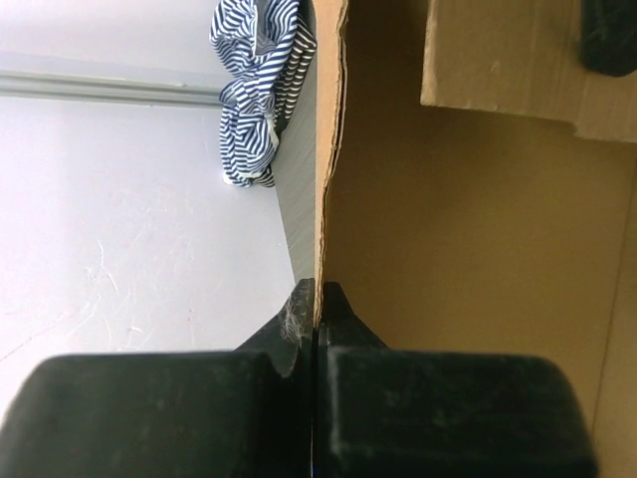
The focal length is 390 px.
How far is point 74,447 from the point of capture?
0.098 feet

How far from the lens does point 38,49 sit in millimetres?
620

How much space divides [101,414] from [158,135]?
789 mm

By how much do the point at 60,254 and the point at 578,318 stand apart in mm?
676

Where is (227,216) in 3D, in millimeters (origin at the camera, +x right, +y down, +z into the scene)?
(-172, -45, 733)

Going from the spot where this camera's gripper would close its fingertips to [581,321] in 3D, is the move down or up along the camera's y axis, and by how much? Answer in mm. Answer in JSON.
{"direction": "down", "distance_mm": 22}

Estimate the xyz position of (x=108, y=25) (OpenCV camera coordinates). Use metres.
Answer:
(-0.330, -0.339, 0.606)

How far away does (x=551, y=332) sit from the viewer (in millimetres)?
187

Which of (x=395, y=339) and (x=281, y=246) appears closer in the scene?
(x=395, y=339)

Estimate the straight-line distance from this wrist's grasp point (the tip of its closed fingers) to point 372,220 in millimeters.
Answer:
39

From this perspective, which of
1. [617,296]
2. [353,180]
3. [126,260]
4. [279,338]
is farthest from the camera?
[126,260]

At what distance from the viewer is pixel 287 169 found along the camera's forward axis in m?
0.656

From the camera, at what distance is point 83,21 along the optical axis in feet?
1.943

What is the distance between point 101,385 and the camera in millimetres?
33

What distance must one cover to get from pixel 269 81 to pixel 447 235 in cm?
45.1

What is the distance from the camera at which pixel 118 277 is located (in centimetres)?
62.6

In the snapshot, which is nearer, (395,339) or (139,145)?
(395,339)

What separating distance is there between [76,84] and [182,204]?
279mm

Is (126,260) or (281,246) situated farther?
(281,246)

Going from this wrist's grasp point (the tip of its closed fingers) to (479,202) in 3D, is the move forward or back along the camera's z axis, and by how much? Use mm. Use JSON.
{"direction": "forward", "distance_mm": 19}

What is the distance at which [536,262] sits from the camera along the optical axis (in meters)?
0.178

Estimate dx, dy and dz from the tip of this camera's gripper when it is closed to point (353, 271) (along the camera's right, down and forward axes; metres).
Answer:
(0.017, -0.004, 0.017)

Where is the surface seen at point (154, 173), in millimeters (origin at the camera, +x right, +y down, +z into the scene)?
(-299, -122, 708)

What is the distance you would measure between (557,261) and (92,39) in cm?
73.4

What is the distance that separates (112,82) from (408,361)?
2.697 feet

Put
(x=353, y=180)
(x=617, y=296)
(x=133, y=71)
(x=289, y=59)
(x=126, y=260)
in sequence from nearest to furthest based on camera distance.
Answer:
(x=353, y=180) → (x=617, y=296) → (x=289, y=59) → (x=126, y=260) → (x=133, y=71)

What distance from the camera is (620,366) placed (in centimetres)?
19.3
